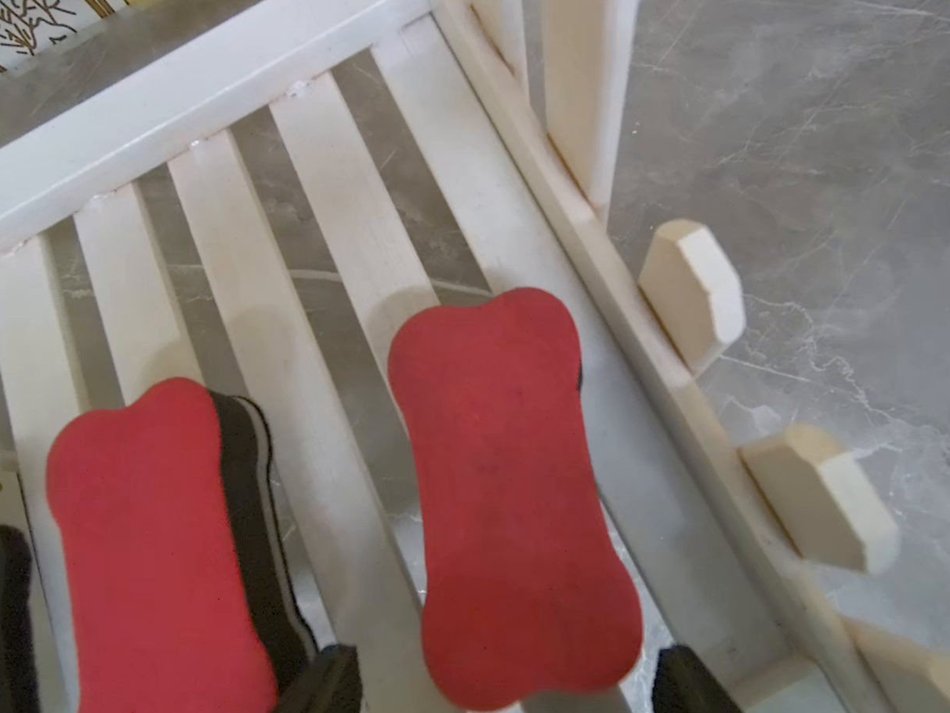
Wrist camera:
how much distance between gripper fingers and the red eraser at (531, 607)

0.014 meters

